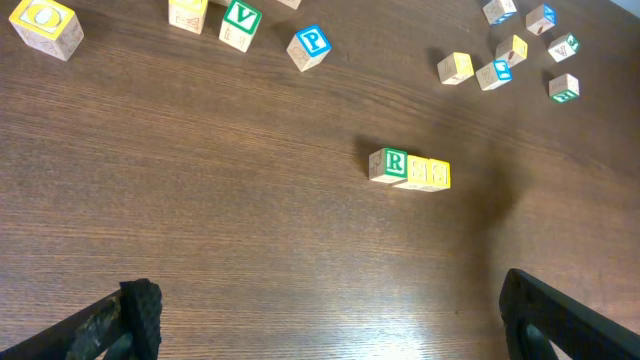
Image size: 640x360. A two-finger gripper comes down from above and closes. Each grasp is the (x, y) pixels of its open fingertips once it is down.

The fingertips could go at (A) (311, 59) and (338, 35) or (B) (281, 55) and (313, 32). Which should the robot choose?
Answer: B

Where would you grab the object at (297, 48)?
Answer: [[276, 33], [332, 73]]

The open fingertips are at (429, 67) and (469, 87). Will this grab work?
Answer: Yes

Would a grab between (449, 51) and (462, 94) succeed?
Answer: Yes

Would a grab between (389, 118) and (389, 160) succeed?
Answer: No

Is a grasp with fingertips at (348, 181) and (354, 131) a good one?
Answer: No

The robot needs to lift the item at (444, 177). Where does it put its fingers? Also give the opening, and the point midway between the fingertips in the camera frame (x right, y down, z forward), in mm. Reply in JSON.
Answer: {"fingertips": [[397, 140], [400, 205]], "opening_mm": 78, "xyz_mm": [91, -10, 376]}

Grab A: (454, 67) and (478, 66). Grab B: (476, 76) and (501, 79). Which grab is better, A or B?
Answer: B

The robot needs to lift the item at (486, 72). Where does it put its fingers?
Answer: [[488, 101], [490, 56]]

